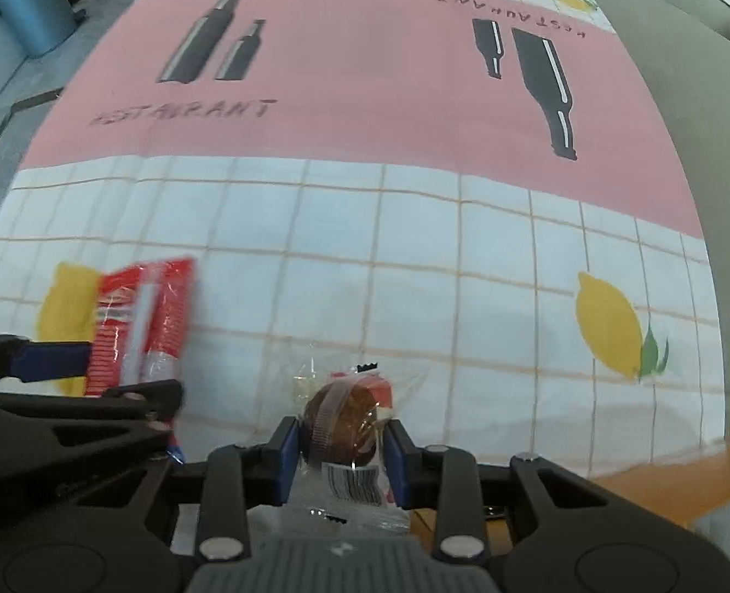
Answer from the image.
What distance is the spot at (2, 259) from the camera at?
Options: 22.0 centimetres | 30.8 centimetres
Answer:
22.0 centimetres
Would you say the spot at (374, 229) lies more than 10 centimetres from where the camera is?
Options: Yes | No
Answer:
Yes
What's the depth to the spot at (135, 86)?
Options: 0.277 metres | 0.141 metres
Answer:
0.277 metres
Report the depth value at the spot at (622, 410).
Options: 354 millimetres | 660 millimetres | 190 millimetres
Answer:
190 millimetres
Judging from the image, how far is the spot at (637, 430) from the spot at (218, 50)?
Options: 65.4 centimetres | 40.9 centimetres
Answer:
40.9 centimetres
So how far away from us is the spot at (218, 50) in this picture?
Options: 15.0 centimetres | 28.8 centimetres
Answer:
28.8 centimetres
